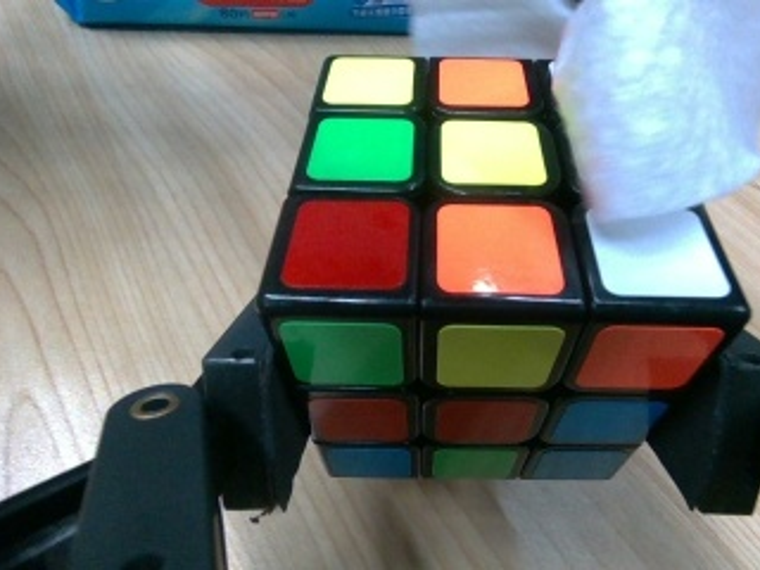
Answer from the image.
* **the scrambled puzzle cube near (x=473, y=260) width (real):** 2 inches
